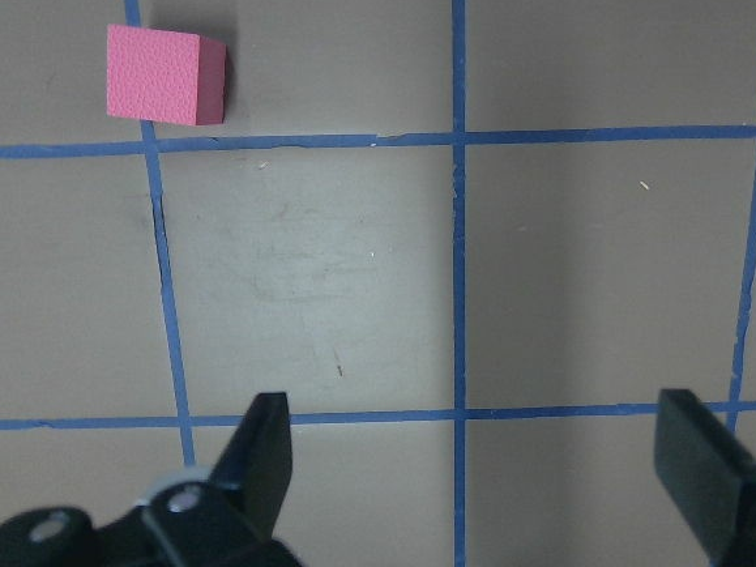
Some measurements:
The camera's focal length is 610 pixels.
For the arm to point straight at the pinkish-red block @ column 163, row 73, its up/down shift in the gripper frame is 10.3 centimeters up.
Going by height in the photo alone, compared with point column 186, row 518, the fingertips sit higher.
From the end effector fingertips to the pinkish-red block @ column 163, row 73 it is 34.7 centimeters.
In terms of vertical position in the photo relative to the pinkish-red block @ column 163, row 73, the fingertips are further down.
